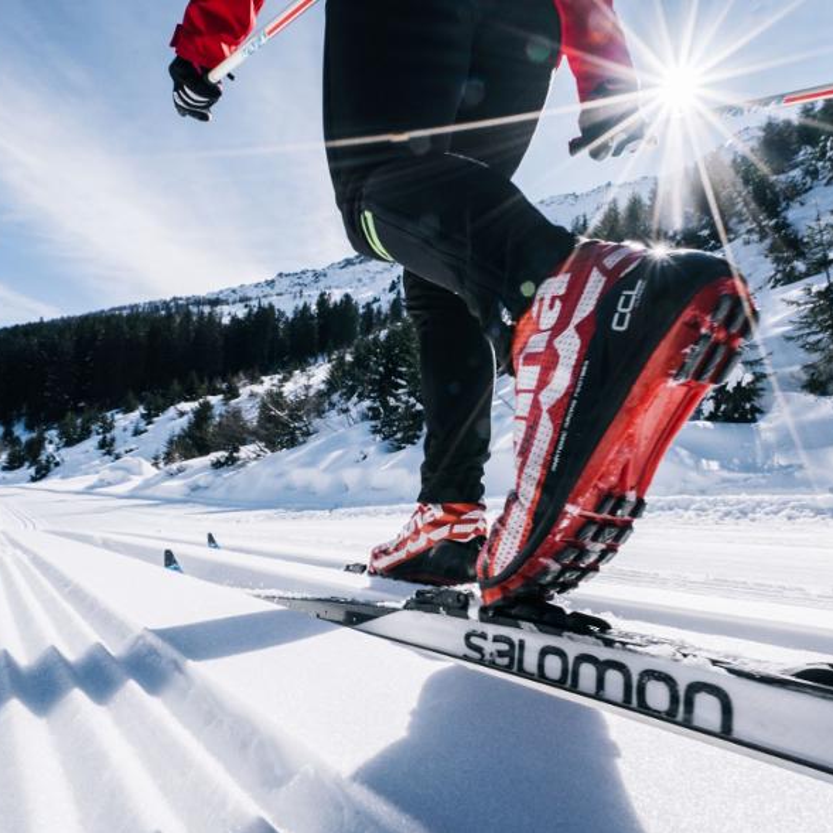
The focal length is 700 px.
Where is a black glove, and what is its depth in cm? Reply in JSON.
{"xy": [610, 123], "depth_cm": 84.3}
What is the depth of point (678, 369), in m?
0.524
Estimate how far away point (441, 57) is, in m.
0.682
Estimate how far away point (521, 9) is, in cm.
79.3
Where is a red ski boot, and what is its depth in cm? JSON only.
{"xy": [603, 406], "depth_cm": 53.8}
